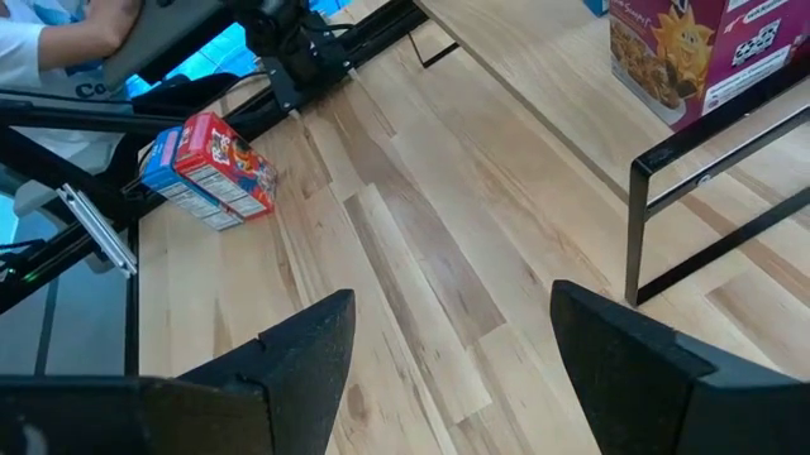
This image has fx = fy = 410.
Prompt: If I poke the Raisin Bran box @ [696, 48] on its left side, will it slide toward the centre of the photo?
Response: no

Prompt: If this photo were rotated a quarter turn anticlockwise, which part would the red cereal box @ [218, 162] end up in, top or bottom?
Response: bottom

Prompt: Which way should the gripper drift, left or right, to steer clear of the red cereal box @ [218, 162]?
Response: right

